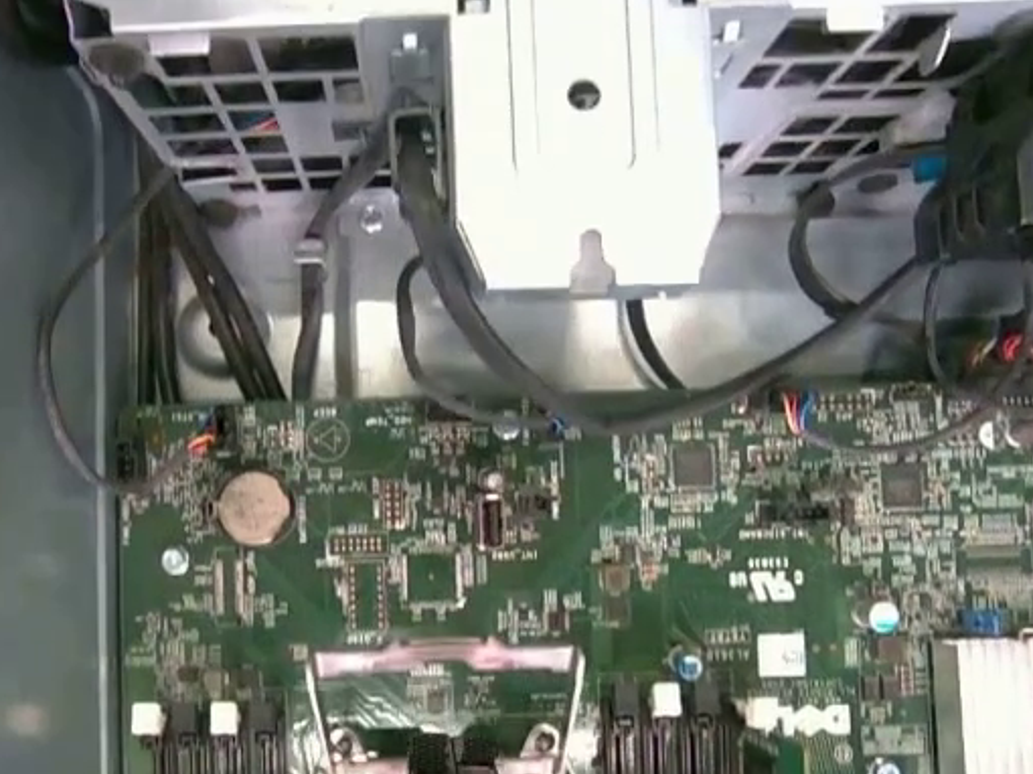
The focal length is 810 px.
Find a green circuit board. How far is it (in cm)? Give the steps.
Location: (549, 572)
Edges: (123, 642), (941, 662)
Apparent span = √((941 - 123)² + (662 - 642)²) = 818 px
True span ≈ 22.7 cm
Distance from the camera = focal length × true span / apparent span = 810 × 22.7 / 818 = 22.5 cm
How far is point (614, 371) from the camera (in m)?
0.239
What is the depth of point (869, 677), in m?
0.219
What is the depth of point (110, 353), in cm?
22.8
